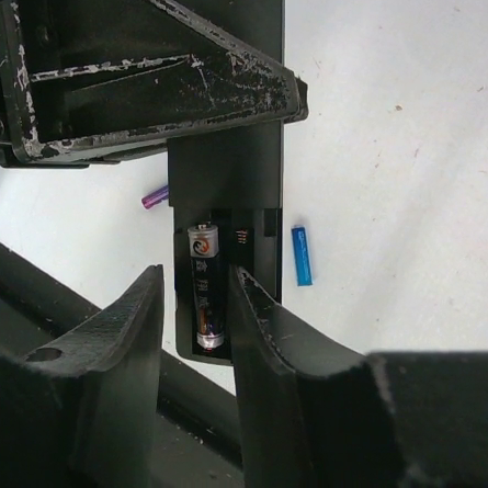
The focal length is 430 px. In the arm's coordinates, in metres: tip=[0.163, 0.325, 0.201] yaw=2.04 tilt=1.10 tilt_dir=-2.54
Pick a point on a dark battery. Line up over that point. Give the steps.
Dark battery: at (207, 265)
Going straight down, the gripper lands at: (195, 276)
Offset right in the image ≈ 0.005 m
Offset up in the image ≈ 0.003 m
Image right, in the arm's axes = (cos(yaw), sin(yaw)) = (cos(2.04), sin(2.04)) = (-0.452, 0.892)
Image up, in the arm's axes = (-sin(yaw), cos(yaw)) = (-0.892, -0.452)
Move = offset right × image right + offset up × image up = 0.005 × (-0.452, 0.892) + 0.003 × (-0.892, -0.452) = (-0.005, 0.003) m
Goal = tip + move = (0.163, 0.325) + (-0.005, 0.003) = (0.158, 0.328) m
Length of the move = √((-0.005)² + 0.003²) = 0.006 m
Already lined up (within 0.02 m)? 0.006 < 0.02, so yes
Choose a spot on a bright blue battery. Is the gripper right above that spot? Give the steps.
Bright blue battery: at (305, 279)
Going straight down, the gripper lands at: (195, 276)
Offset right in the image ≈ 0.030 m
Offset up in the image ≈ 0.011 m
Image right, in the arm's axes = (cos(yaw), sin(yaw)) = (cos(2.04), sin(2.04)) = (-0.452, 0.892)
Image up, in the arm's axes = (-sin(yaw), cos(yaw)) = (-0.892, -0.452)
Move = offset right × image right + offset up × image up = 0.030 × (-0.452, 0.892) + 0.011 × (-0.892, -0.452) = (-0.023, 0.022) m
Goal = tip + move = (0.163, 0.325) + (-0.023, 0.022) = (0.140, 0.347) m
Length of the move = √((-0.023)² + 0.022²) = 0.032 m
Lined up (within 0.02 m)? 0.032 ≥ 0.02, so no
